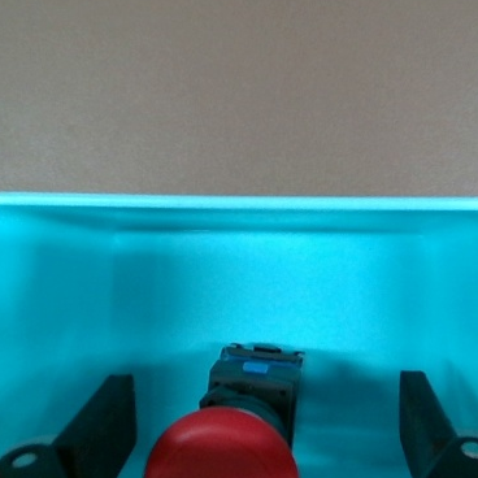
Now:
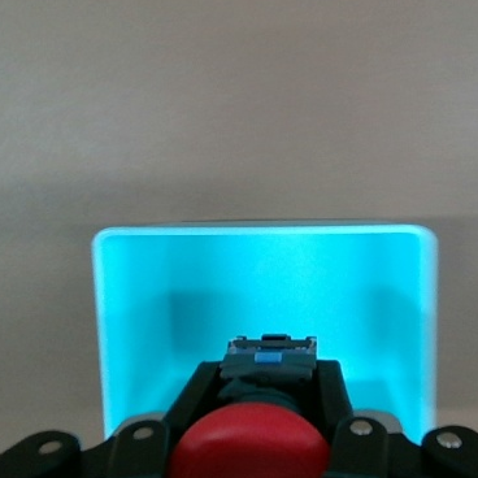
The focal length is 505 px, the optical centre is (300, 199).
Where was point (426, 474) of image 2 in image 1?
on the gripper
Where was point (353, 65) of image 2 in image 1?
[376, 24]
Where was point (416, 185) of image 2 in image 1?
[460, 183]
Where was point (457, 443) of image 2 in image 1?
on the gripper
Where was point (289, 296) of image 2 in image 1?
[279, 337]
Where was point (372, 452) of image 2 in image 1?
on the gripper
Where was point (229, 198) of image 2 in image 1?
[202, 195]
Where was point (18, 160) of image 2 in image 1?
out of view
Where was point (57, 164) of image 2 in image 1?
out of view
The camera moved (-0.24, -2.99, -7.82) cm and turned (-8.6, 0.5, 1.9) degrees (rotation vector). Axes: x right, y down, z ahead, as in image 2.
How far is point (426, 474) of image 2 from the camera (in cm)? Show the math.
In image 1: it moves with the camera, so can't triangulate
Estimated depth ≈ 10.5 cm
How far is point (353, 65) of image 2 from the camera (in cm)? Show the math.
In image 1: (376, 24)
Lens distortion: small
Corrected for the turn = (376, 24) rotated by (8.6, -0.5, -1.9) degrees = (369, -69)
Parallax in y = -69 - 65 = -134 px
Pixels from centre = -69 - 199 = -268 px
Depth = (focal length × move down - pixels from centre × move ahead) / parallax = (505 × (-2.99) - (-268) × (-7.82)) / (-134) = (-1509.95 - 2095.76) / (-134) = -3605.71 / (-134) = 26.9 cm
